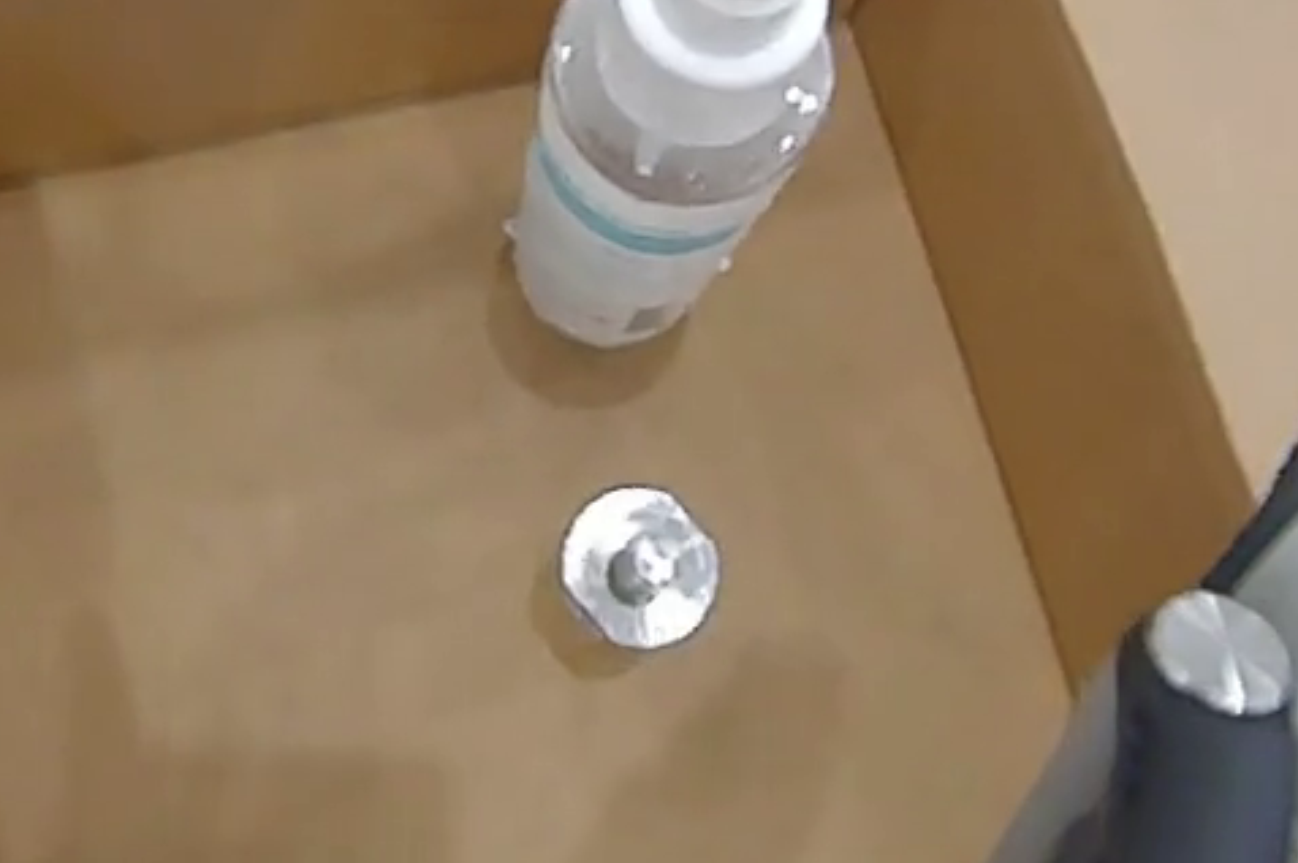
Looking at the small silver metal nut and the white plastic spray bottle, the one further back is the small silver metal nut.
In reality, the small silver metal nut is 3.1 centimeters wide.
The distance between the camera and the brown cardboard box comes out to 24.3 centimeters.
